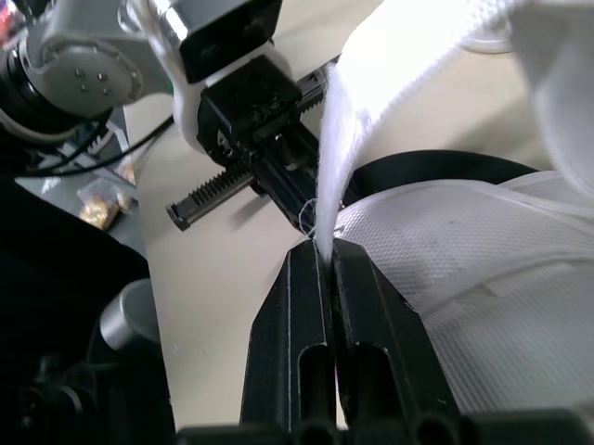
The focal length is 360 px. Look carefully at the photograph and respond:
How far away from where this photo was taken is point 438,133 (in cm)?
19.3

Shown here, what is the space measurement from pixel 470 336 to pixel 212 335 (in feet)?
0.479

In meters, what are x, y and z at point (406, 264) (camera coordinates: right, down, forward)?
(0.032, 0.012, 0.106)

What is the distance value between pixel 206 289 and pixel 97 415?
0.188m

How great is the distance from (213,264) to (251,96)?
109 mm

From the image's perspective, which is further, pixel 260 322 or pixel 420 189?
pixel 420 189

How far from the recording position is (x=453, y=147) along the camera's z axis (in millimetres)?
185

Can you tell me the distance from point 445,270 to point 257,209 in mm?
141

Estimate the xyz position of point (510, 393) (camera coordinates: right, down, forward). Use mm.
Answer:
(43, 35, 73)

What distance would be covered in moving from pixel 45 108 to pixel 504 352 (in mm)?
262

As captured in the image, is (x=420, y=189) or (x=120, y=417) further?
(x=120, y=417)

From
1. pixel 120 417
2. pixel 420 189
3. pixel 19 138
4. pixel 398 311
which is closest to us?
pixel 398 311

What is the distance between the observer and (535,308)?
88 mm

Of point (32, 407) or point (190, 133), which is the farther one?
point (32, 407)

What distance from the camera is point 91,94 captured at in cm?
20.9

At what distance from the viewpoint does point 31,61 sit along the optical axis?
0.647ft

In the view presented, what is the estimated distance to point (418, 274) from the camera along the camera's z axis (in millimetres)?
104

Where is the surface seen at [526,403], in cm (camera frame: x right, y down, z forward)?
(4.6, 3.6, 7.2)

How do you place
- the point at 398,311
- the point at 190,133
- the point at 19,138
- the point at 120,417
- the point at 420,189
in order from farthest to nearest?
the point at 120,417 → the point at 19,138 → the point at 190,133 → the point at 420,189 → the point at 398,311

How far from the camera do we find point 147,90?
0.215m

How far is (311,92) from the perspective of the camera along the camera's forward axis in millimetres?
167

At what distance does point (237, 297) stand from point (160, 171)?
148 mm

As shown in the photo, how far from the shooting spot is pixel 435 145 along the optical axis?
0.624 feet
